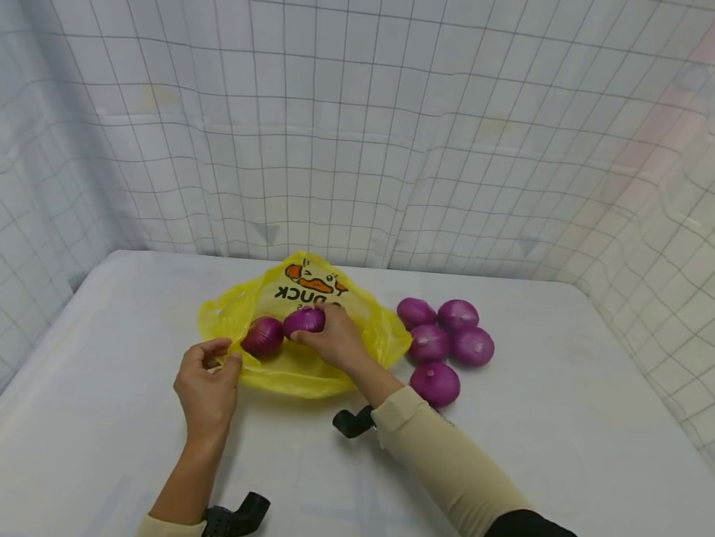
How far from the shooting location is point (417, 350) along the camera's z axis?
589 mm

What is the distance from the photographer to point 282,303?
66.0cm

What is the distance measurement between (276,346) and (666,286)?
643 mm

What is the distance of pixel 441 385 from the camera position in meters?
0.524

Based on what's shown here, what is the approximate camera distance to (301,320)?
0.548 meters

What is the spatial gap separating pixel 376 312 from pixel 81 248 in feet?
1.773

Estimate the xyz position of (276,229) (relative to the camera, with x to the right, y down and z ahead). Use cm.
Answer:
(-16.9, -9.1, 74.6)

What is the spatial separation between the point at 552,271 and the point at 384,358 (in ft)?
1.780

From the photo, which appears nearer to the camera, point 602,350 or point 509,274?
point 602,350

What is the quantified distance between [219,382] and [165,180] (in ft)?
1.485

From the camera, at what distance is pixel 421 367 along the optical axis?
568 millimetres

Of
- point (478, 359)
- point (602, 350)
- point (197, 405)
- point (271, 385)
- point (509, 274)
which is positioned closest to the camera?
point (197, 405)

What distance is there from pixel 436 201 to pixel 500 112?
7.93 inches

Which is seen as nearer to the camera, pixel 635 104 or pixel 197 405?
pixel 197 405

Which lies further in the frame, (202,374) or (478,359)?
(478,359)

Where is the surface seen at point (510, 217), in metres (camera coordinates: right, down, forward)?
(0.325, -0.120, 0.760)

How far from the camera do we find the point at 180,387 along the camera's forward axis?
0.395m

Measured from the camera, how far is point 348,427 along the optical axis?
1.446 ft

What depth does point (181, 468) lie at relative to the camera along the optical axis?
13.82 inches

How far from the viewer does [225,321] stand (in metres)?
0.504

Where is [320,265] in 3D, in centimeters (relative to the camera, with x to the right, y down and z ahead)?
(-6.4, -0.6, 60.7)

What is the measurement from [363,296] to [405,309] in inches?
4.92

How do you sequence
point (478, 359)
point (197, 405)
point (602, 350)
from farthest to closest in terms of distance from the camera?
point (602, 350) → point (478, 359) → point (197, 405)
